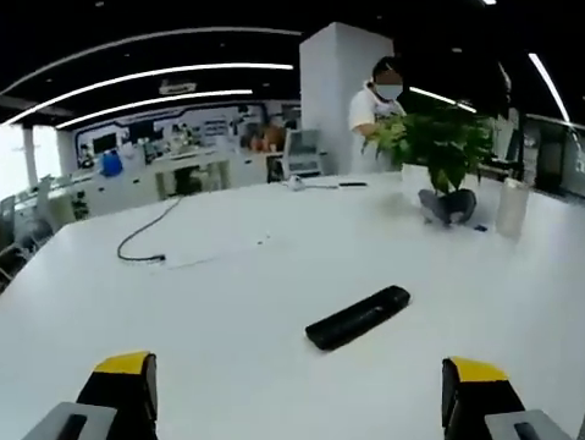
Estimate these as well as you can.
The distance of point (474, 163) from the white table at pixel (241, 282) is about 65.3 cm.
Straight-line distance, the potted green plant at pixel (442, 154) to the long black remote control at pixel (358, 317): 53.1 cm.
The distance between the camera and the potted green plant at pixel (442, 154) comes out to 58.9 cm.
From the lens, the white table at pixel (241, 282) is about 38.8 cm away.
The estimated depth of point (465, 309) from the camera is 28.0 cm.
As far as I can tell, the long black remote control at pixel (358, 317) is 28.1 cm from the camera.
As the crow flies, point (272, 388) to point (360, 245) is 34.4 cm.
